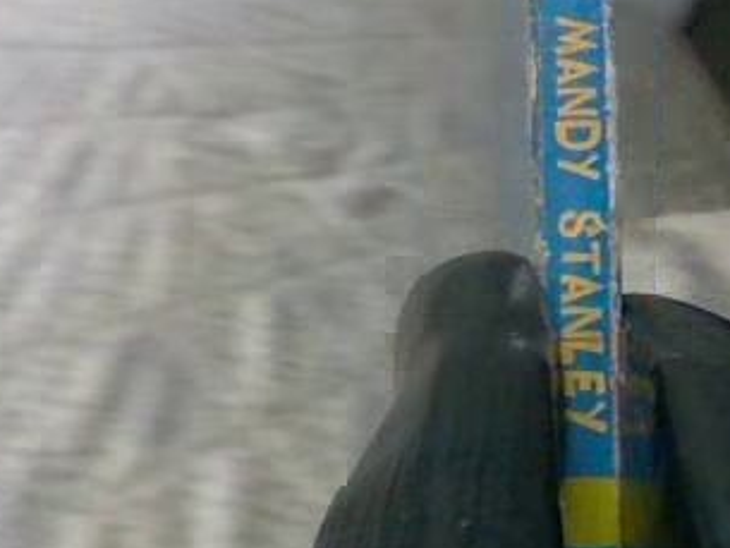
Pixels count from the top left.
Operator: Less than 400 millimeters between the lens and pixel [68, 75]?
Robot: No
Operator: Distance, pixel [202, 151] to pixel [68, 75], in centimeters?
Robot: 11.9 centimeters
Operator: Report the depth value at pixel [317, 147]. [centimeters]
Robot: 82.5 centimeters
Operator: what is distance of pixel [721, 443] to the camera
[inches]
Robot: 2.6 inches
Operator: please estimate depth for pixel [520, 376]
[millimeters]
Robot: 72 millimeters
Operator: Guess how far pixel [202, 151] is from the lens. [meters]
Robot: 0.759 meters
